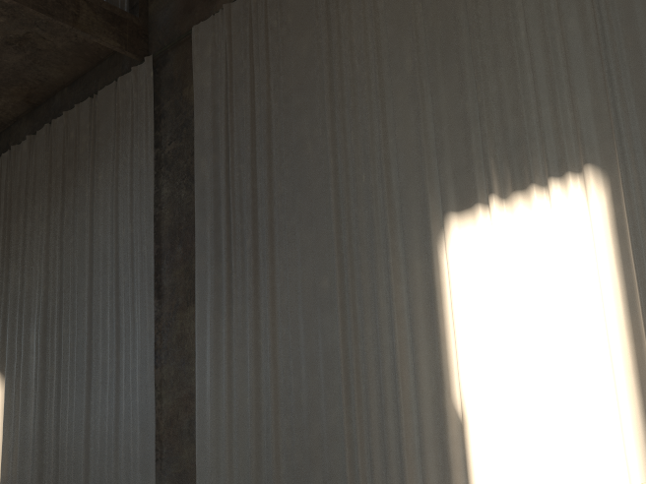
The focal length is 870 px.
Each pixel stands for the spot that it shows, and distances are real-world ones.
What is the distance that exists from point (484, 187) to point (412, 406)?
240 cm

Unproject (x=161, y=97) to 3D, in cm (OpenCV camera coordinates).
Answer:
(-247, -220, 1366)

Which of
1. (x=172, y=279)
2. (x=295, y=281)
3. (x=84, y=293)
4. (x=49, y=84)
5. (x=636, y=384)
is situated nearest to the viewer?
(x=636, y=384)

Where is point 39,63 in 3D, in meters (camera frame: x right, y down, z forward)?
(-4.77, -2.99, 15.14)

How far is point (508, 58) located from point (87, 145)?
8058 mm

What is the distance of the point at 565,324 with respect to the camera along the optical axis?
7.94m

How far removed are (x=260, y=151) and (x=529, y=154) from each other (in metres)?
4.12

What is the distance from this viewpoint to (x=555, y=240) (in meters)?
8.13

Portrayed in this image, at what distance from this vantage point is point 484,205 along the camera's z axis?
884cm

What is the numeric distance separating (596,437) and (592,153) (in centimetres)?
263

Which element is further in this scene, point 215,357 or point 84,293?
point 84,293

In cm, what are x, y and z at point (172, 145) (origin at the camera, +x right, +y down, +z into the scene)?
(-223, -143, 1319)

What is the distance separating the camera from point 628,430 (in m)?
7.19

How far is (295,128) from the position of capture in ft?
36.3

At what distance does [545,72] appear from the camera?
28.5ft

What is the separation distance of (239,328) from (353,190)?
2.35 meters

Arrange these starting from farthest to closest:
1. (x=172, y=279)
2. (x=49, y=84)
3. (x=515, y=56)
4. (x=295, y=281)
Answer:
(x=49, y=84) → (x=172, y=279) → (x=295, y=281) → (x=515, y=56)

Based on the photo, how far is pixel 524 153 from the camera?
28.2ft

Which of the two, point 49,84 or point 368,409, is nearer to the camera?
point 368,409

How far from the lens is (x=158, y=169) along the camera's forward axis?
43.7ft

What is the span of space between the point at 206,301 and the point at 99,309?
8.38 ft

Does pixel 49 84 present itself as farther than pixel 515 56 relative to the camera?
Yes

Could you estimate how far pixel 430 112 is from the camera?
31.7 feet
